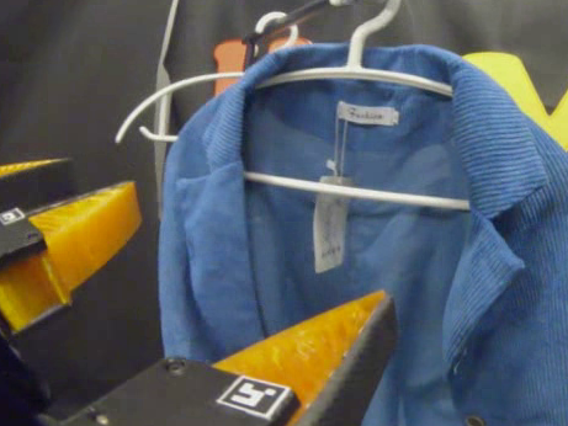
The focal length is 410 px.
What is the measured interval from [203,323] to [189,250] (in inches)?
3.40

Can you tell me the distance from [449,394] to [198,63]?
2.965 ft

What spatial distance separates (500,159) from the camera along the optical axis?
0.672 ft

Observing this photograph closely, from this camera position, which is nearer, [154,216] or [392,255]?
[392,255]

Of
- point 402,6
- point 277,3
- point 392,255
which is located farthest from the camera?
point 277,3

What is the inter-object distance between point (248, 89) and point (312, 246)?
0.17 meters

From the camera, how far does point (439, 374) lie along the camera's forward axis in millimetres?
370

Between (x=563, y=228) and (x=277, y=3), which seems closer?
(x=563, y=228)

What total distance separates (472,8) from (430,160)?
50.8 cm

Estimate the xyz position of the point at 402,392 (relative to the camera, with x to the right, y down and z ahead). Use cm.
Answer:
(10.9, 24.5, 42.0)

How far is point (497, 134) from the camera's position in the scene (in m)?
0.20

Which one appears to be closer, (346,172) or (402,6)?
(346,172)

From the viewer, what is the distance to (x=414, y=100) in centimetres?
27.2

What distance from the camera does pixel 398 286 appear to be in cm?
33.4

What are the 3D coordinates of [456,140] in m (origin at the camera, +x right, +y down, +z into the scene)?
(0.107, -0.051, 0.227)

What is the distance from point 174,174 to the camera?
14.45 inches

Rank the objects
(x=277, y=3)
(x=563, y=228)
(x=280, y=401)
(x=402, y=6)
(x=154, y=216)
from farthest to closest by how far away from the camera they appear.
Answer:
(x=154, y=216) > (x=277, y=3) > (x=402, y=6) > (x=563, y=228) > (x=280, y=401)

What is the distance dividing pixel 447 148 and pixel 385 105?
63mm

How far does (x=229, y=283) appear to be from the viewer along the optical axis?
34.0cm

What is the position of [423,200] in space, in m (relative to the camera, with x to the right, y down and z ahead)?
(0.107, -0.011, 0.292)

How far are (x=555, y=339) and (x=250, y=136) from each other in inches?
11.81

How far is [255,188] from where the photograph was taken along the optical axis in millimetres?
345

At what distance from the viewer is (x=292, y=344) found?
0.404ft
